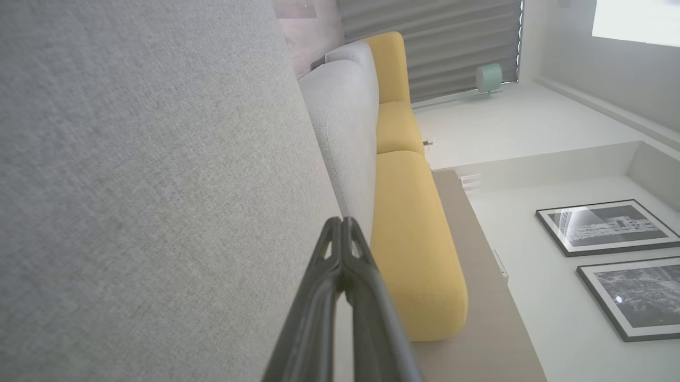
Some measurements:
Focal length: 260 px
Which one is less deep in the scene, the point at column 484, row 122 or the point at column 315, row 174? The point at column 315, row 174
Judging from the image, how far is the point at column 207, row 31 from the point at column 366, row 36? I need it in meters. Approximately 3.738 m
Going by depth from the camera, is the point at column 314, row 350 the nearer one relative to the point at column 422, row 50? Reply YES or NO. YES
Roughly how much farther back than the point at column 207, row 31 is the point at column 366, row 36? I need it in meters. Approximately 3.118 m
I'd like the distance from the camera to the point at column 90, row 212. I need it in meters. Approximately 0.108 m
